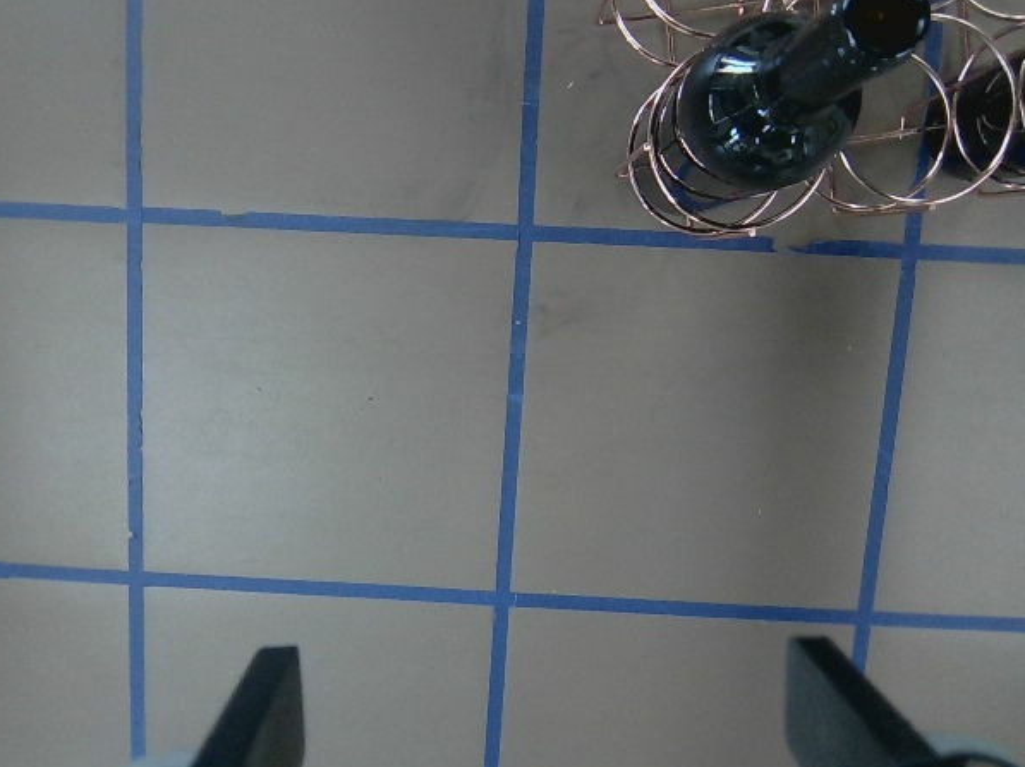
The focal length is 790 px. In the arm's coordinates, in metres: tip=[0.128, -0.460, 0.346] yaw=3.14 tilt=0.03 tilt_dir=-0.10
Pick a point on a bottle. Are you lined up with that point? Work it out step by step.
Bottle: at (768, 105)
Going straight down, the gripper lands at: (517, 409)
Gap right in the picture: about 0.095 m
Gap up in the picture: about 0.144 m
Picture right, in the arm's axes = (cos(yaw), sin(yaw)) = (cos(3.14), sin(3.14)) = (-1.000, 0.002)
Picture up, in the arm's axes = (-sin(yaw), cos(yaw)) = (-0.002, -1.000)
Move = gap right * picture right + gap up * picture up = 0.095 * (-1.000, 0.002) + 0.144 * (-0.002, -1.000) = (-0.095, -0.144) m
New position = tip + move = (0.128, -0.460) + (-0.095, -0.144) = (0.033, -0.604) m
Length of the move = sqrt((-0.095)^2 + (-0.144)^2) = 0.173 m
Lined up (within 0.02 m)? 0.173 >= 0.02, so no
